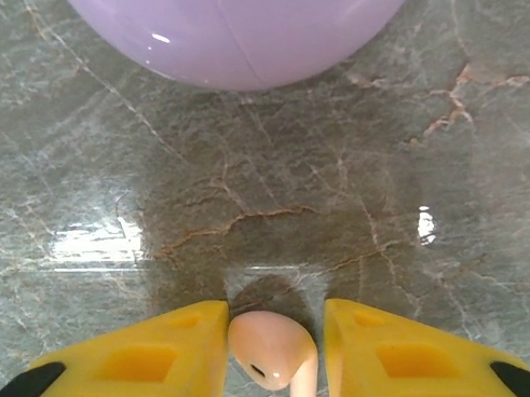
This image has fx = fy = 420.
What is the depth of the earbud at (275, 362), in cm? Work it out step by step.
Actual span ~ 1.5 cm
Opposite edges: (259, 383), (304, 328)
Span in pixels = sqrt((304 - 259)**2 + (383 - 328)**2) = 71 px
Distance from the camera = focal length * actual span / span in pixels = 420 * 1.5 / 71 = 8.9 cm
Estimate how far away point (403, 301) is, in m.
0.09
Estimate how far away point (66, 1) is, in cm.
6.6
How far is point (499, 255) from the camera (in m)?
0.08
